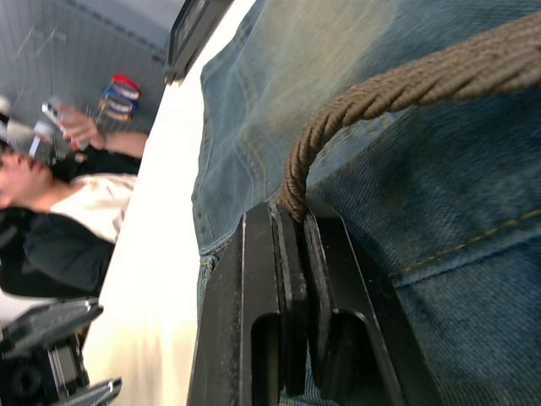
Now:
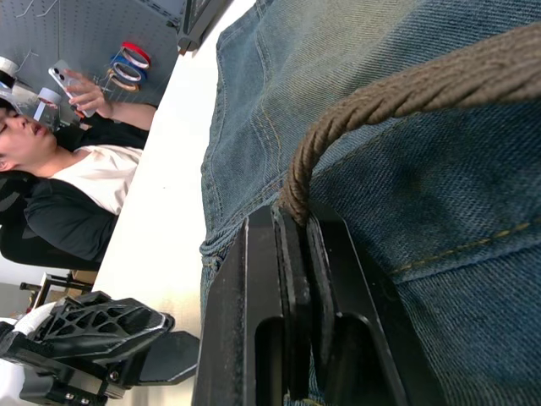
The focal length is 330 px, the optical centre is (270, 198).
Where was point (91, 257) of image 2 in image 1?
[92, 287]
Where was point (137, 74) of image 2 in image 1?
[128, 104]
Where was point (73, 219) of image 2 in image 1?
[72, 250]
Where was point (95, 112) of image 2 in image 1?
[88, 144]
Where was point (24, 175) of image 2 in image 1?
[22, 211]
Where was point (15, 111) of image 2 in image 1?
[10, 148]
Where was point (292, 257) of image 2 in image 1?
on the gripper
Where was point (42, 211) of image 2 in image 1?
[41, 245]
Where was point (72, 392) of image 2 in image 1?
out of view
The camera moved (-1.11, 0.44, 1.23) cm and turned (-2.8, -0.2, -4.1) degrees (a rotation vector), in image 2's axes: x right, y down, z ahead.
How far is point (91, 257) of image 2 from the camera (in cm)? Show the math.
Match in image 1: (92, 287)
Lens distortion: small
Without the rotation = (92, 287) rotated by (2.8, 0.2, 4.1) degrees = (90, 257)
Shift in x = 90 - 91 = -1 px, too small to triangulate
Estimated depth ~ 90.4 cm
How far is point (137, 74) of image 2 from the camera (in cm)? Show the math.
Match in image 1: (128, 104)
Lens distortion: small
Without the rotation = (128, 104) rotated by (2.8, 0.2, 4.1) degrees = (135, 76)
Shift in x = 135 - 137 = -2 px, too small to triangulate
Estimated depth ~ 95.1 cm
